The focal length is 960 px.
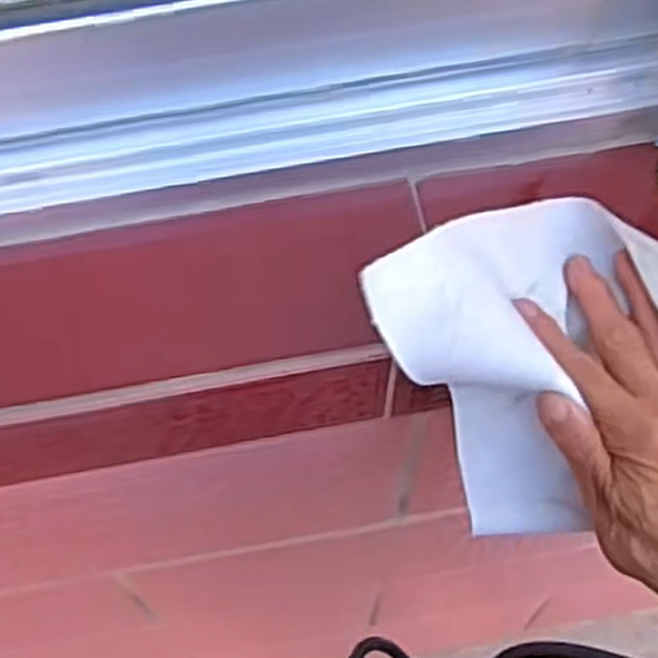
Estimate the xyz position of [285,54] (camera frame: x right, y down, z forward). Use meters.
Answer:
(-0.025, -0.153, 0.550)

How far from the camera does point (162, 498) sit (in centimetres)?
56.9

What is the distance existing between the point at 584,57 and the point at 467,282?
183 millimetres

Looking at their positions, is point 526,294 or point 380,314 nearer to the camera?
point 380,314

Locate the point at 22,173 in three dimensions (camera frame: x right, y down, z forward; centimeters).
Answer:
(-15.5, -7.8, 48.7)

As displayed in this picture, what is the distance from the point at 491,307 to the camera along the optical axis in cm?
41.8

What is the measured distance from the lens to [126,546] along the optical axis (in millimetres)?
641

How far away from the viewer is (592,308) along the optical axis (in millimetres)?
457

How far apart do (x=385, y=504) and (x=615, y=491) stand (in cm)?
28.2

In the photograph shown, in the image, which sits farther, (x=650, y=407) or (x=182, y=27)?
(x=182, y=27)

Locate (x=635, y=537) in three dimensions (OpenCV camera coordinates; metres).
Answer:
(0.134, 0.091, 0.423)

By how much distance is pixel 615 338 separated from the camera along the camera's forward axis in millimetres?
449

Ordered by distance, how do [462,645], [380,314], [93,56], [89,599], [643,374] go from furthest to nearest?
[462,645]
[89,599]
[93,56]
[643,374]
[380,314]

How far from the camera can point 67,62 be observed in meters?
0.512

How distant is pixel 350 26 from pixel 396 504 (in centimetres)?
32.8

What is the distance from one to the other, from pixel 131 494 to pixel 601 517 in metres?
0.266

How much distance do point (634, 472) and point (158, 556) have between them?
1.253 feet

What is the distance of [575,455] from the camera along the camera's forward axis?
0.428 metres

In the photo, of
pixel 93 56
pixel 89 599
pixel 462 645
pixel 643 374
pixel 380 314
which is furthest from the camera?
pixel 462 645

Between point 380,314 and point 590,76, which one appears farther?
point 590,76

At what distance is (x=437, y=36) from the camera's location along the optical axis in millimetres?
541

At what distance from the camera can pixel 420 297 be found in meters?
0.405

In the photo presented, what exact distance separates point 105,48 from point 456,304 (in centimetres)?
24.6
